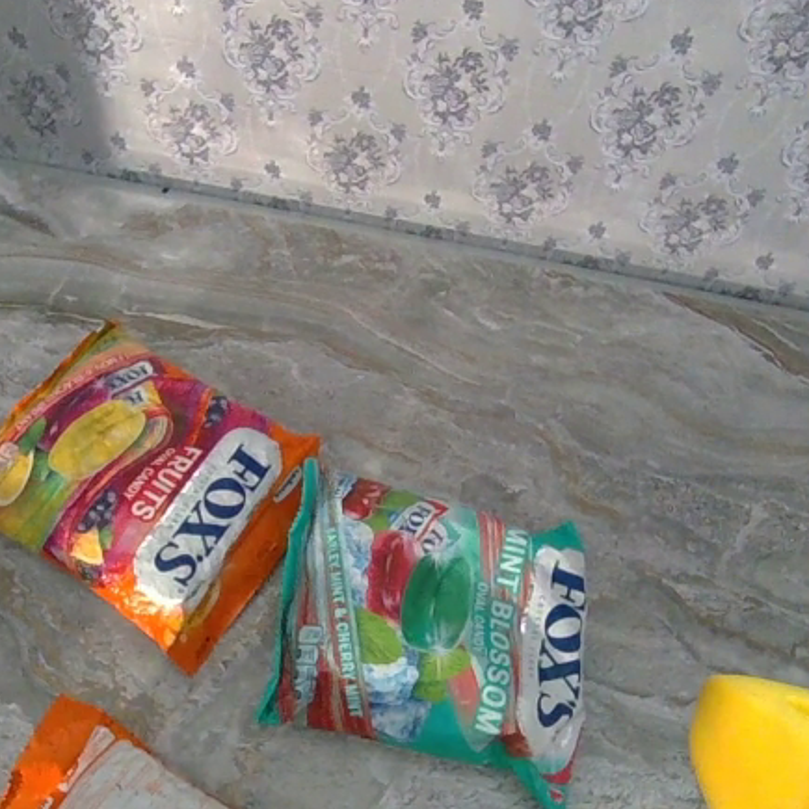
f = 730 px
Turning the picture 90 degrees anticlockwise into portrait, which half would hold the orange packet at column 147, row 482, the bottom or top?
a: top
b: bottom
Answer:
b: bottom
With x set to the teal packet at column 432, row 618's center column, would img[:, :x] contain the orange packet at column 147, row 482's center?
a: yes
b: no
Answer:
a: yes
